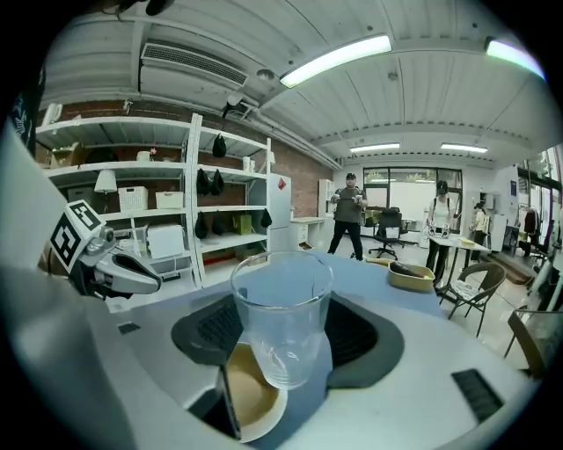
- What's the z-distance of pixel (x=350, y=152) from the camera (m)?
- 3.78 m
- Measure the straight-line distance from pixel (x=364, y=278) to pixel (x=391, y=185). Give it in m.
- 4.95 m
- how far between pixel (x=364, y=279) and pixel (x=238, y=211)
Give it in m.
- 2.08 m
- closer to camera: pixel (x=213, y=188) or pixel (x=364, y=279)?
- pixel (x=364, y=279)
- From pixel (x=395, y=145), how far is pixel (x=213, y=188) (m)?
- 3.63 m
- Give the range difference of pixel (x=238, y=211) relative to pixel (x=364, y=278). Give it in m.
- 1.73 m
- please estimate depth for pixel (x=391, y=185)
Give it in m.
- 3.71 m
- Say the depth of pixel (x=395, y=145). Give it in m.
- 2.17 m
